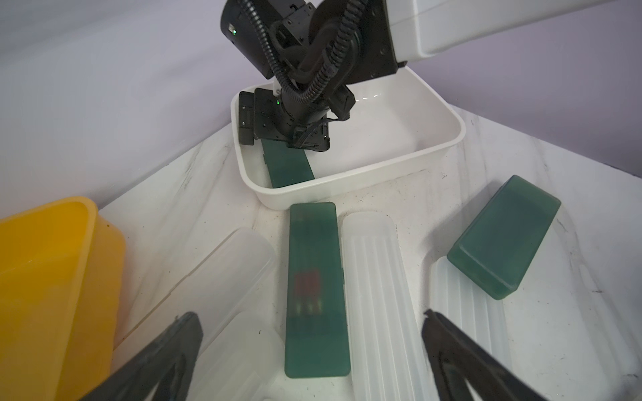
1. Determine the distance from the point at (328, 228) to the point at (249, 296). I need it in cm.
13.3 centimetres
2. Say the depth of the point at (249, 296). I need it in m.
0.290 metres
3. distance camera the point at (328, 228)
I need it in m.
0.321 metres
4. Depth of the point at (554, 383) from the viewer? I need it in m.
0.234 metres
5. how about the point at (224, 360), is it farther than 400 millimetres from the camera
No
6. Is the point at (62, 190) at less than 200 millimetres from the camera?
No
